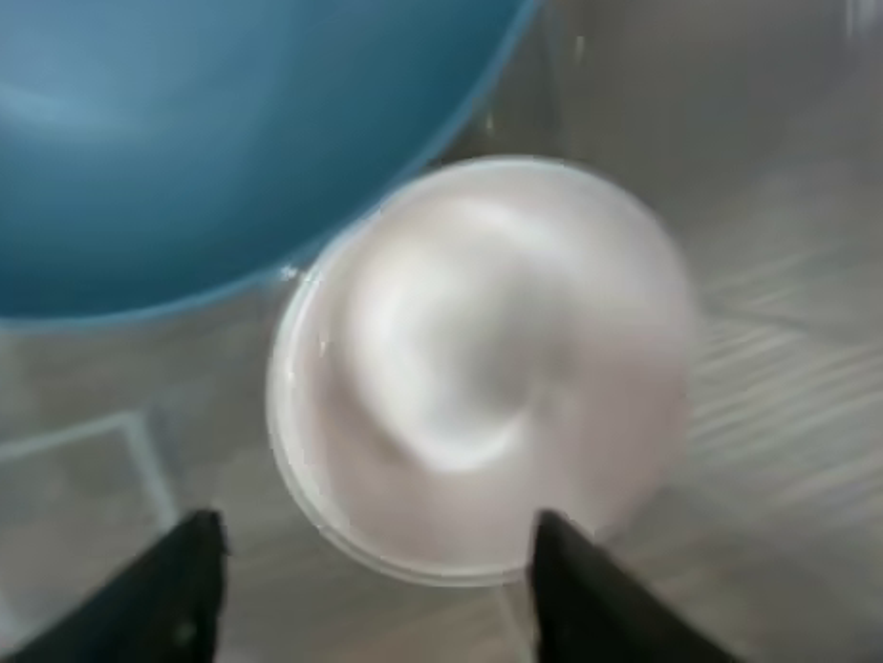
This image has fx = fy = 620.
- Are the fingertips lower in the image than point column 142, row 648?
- No.
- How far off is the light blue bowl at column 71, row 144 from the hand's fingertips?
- From the end effector fingertips to the light blue bowl at column 71, row 144 it is 15.1cm.
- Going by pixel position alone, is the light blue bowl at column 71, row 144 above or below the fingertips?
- In the picture, the light blue bowl at column 71, row 144 is above the fingertips.
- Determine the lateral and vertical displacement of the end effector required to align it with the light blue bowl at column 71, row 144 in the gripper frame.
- In the gripper frame, pointing the fingers straight at the light blue bowl at column 71, row 144 calls for a shift of 9.1cm left and 3.9cm up.
